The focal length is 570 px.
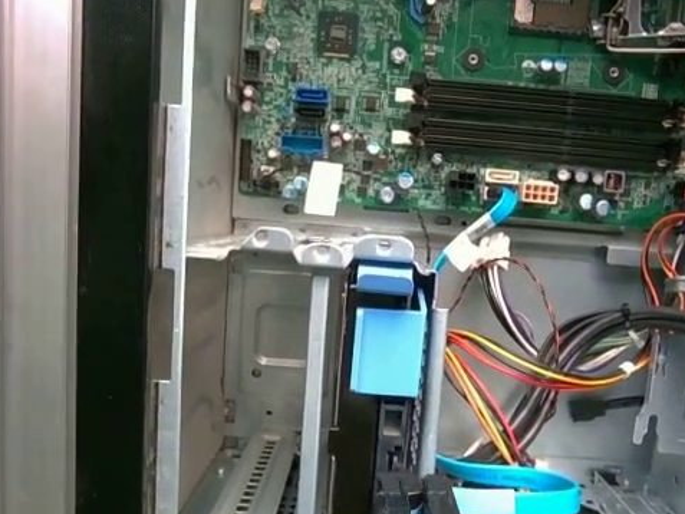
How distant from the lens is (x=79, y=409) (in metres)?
0.158

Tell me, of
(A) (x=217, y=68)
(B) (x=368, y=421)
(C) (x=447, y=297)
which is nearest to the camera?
(B) (x=368, y=421)

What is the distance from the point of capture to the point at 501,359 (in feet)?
0.840

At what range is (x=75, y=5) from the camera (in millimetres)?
322

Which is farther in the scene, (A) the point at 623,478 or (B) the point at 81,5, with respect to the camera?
(A) the point at 623,478

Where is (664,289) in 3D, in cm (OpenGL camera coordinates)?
(17.8, -1.8, -30.2)

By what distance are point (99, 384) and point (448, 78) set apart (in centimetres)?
22.7

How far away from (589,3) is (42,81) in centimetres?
30.0

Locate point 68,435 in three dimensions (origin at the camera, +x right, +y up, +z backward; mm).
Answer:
(-164, -107, -343)

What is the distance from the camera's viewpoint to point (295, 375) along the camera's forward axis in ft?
1.083

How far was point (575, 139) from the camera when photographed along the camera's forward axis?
0.293 m

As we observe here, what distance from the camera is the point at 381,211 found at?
0.312 meters

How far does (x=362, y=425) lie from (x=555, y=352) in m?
0.140

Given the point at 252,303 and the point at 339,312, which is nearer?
the point at 339,312

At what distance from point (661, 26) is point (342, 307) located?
24.3 centimetres

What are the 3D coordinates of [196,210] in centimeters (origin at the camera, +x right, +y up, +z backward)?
(-6.3, 2.0, -25.3)

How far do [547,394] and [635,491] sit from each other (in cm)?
11.1

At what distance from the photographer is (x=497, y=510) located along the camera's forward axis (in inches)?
6.10

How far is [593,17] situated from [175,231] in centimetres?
25.1

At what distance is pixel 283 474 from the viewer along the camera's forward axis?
27.2 centimetres

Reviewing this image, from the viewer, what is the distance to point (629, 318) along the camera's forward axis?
0.264 meters

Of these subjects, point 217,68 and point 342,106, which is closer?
point 217,68

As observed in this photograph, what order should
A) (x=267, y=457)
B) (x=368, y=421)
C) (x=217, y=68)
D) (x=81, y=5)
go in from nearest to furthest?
1. (x=81, y=5)
2. (x=368, y=421)
3. (x=217, y=68)
4. (x=267, y=457)
